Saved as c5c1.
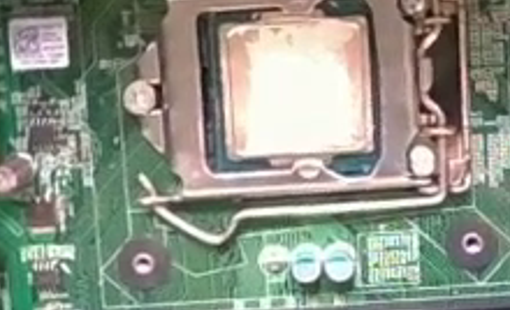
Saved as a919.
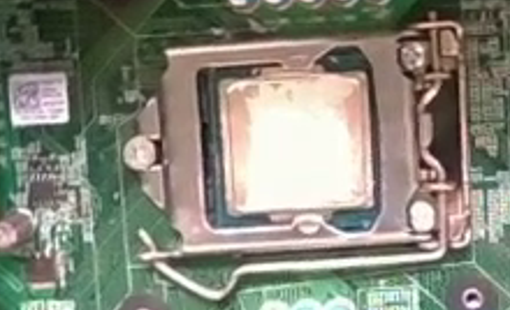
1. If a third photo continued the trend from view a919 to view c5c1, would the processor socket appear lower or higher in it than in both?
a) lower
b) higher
b) higher
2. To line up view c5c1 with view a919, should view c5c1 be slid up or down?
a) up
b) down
b) down
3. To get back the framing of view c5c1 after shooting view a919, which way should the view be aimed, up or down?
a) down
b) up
a) down
